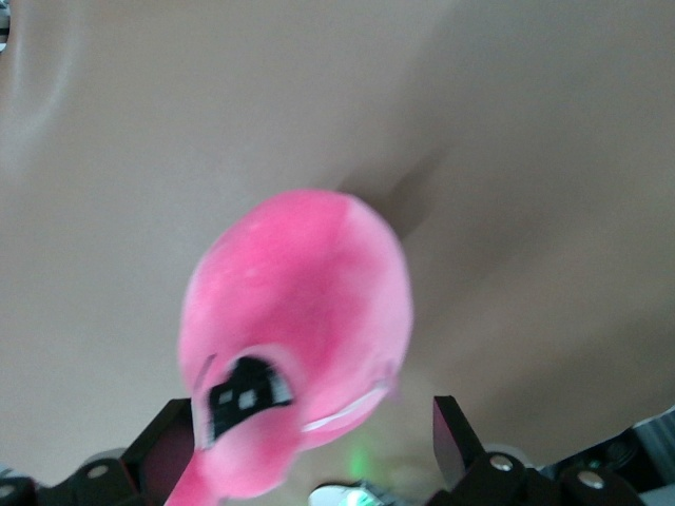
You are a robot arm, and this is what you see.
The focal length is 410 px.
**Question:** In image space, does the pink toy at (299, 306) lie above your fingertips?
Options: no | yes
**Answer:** yes

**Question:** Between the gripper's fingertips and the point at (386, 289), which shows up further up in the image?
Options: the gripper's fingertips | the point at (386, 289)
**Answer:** the point at (386, 289)

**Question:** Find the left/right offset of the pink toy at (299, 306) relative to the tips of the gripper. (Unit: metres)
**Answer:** 0.015 m left.

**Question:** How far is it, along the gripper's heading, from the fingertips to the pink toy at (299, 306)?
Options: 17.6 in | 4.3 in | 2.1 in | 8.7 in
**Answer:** 4.3 in

